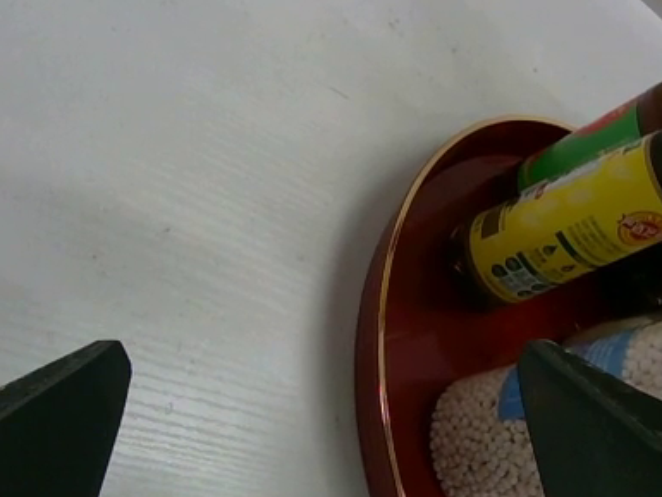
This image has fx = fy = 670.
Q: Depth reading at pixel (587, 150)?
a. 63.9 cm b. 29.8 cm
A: b
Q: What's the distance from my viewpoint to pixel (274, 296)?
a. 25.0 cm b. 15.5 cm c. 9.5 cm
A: a
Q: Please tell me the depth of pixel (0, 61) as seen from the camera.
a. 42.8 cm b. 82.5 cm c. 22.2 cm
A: c
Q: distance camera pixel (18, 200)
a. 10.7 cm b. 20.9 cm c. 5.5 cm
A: b
